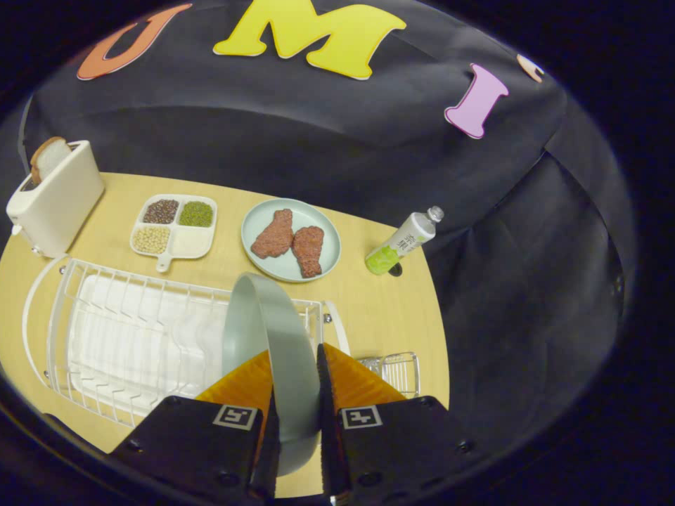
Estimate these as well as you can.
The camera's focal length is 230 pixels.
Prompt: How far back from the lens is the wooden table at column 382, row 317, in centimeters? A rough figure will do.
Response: The camera is 46 cm from the wooden table at column 382, row 317.

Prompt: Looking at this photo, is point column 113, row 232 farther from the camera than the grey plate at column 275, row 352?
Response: Yes.

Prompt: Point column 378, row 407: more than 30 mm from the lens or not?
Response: Yes.

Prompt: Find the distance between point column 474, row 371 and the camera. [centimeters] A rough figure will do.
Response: Estimated at 68 cm.

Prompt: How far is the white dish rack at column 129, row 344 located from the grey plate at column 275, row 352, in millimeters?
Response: About 314 mm.

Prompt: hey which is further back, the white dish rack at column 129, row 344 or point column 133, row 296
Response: Probably point column 133, row 296.

